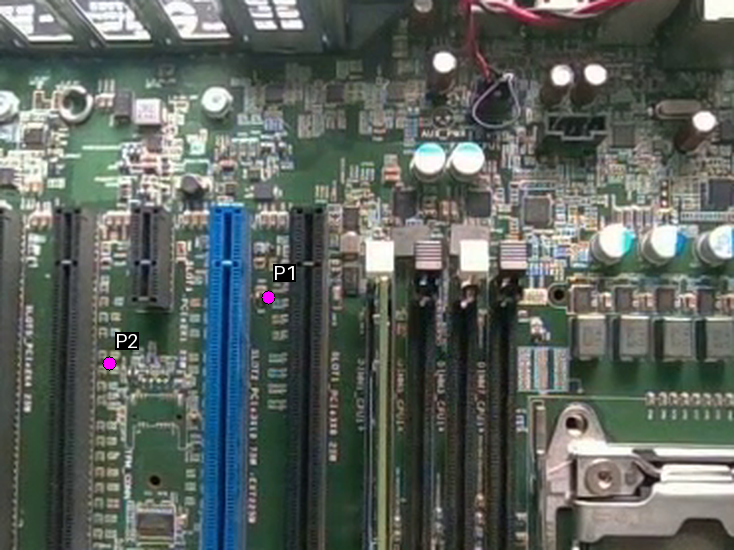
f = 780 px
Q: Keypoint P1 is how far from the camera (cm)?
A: 20.2
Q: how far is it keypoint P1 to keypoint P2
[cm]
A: 4.5
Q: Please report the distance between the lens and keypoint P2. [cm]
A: 20.1
